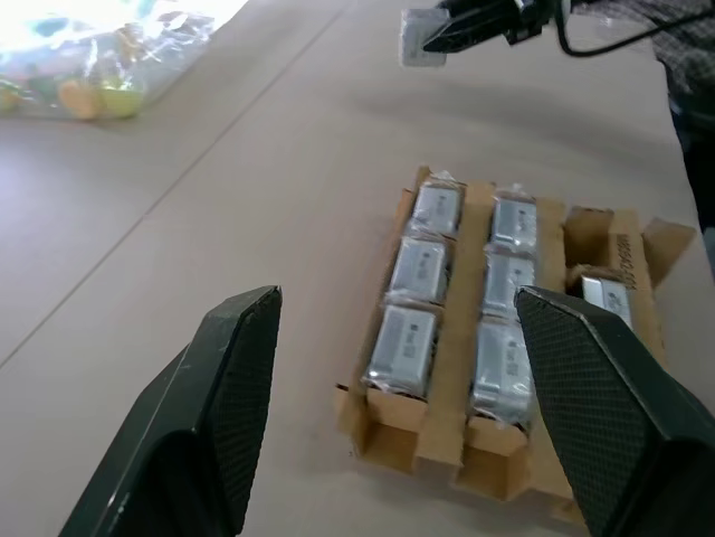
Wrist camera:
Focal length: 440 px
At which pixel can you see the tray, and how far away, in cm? <453, 442>, 18.1 cm
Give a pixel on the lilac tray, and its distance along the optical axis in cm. No lilac tray in view, so I can't say.
